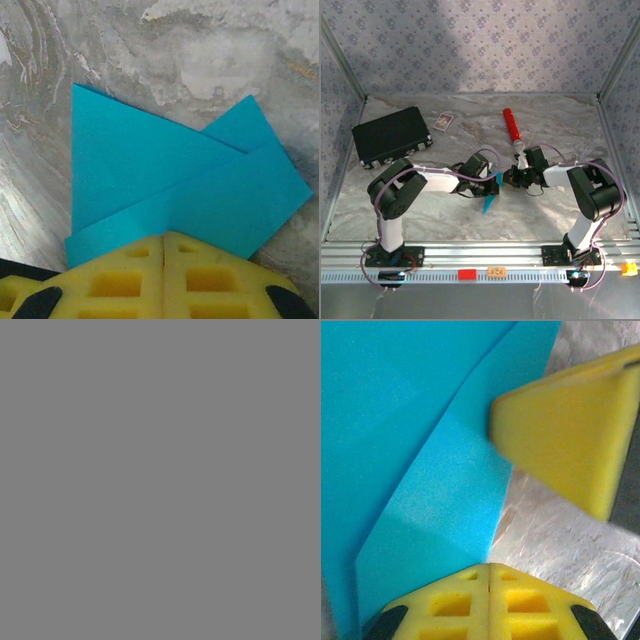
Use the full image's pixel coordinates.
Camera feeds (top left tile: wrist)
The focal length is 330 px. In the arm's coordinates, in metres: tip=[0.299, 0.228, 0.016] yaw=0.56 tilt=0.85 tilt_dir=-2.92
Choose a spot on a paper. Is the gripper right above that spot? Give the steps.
Paper: pixel (169, 176)
Spot straight below the gripper: (172, 246)
Error right in the image ≈ 0.001 m
Error up in the image ≈ 0.022 m
Image right, in the arm's axes = (cos(yaw), sin(yaw)) = (cos(0.56), sin(0.56)) = (0.847, 0.531)
Image up, in the arm's axes = (-sin(yaw), cos(yaw)) = (-0.531, 0.847)
Move = error right × image right + error up × image up = 0.001 × (0.847, 0.531) + 0.022 × (-0.531, 0.847) = (-0.011, 0.019) m
Target = tip + move = (0.299, 0.228) + (-0.011, 0.019) = (0.288, 0.247) m
Distance to move = √((-0.011)² + 0.019²) = 0.022 m
Lined up (within 0.02 m)? 0.022 ≥ 0.02, so no
